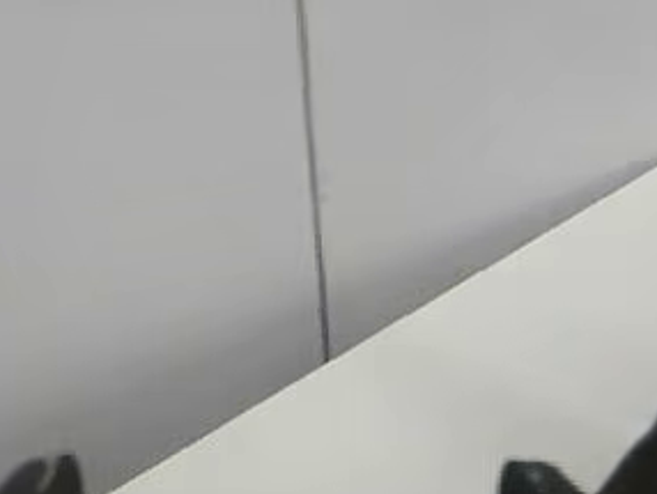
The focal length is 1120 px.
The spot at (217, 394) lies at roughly 621 millimeters from the camera.
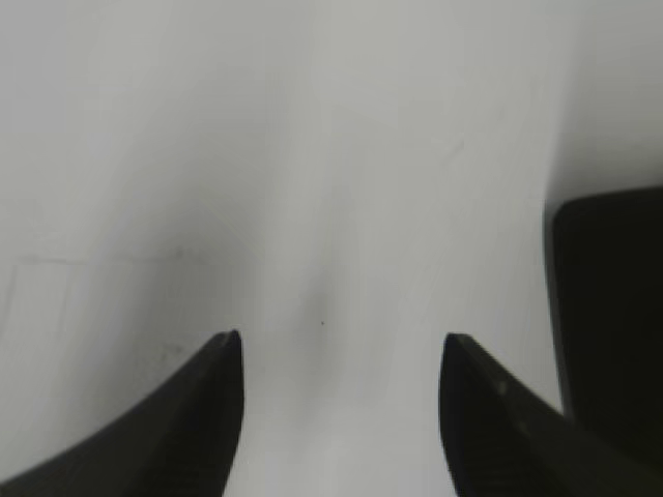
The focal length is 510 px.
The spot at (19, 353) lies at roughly 234 millimeters from the camera.
